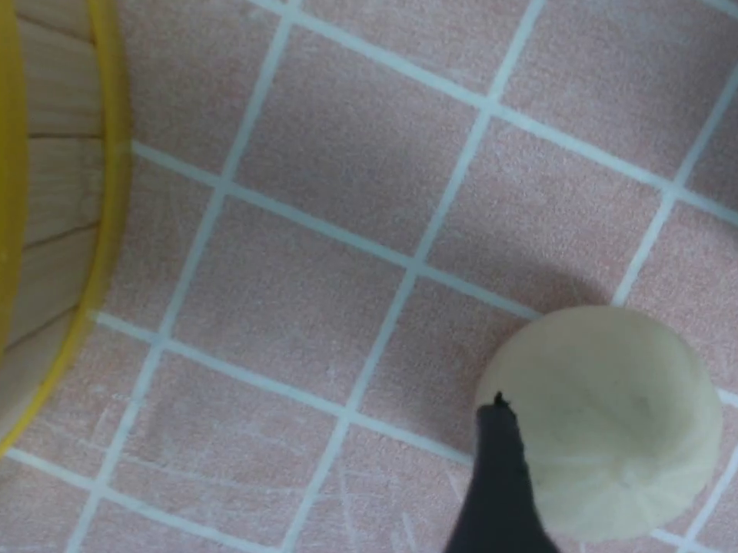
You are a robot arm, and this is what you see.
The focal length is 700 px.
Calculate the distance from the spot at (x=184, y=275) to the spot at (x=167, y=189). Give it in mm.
The 3D distance between the spot at (x=184, y=275) and the spot at (x=167, y=189) comes to 21 millimetres.
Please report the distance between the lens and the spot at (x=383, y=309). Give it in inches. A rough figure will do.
The spot at (x=383, y=309) appears at a camera distance of 7 inches.
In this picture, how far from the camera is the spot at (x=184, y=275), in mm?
The spot at (x=184, y=275) lies at roughly 169 millimetres from the camera.
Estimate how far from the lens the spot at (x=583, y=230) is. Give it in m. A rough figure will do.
The z-distance from the camera to the spot at (x=583, y=230) is 0.17 metres.
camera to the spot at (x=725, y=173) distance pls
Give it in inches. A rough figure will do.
The spot at (x=725, y=173) lies at roughly 7 inches from the camera.
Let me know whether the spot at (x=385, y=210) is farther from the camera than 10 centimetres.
yep
